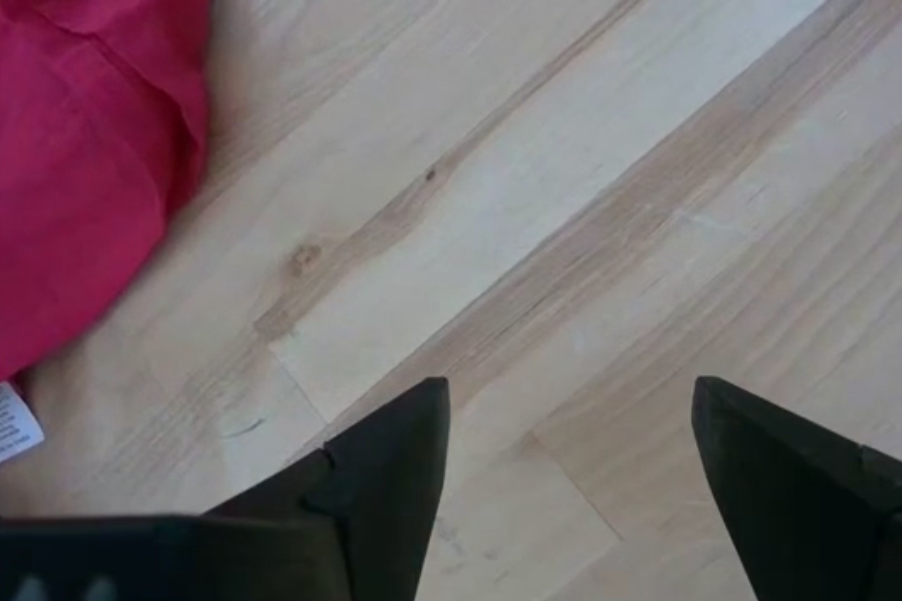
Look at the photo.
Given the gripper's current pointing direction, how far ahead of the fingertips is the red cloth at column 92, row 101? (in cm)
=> 9.7 centimetres.
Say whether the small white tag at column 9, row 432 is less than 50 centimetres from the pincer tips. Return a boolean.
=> True
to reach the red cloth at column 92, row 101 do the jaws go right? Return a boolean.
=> False
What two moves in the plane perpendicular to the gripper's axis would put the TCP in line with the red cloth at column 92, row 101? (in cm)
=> Left: 15.5 centimetres, up: 5.9 centimetres.
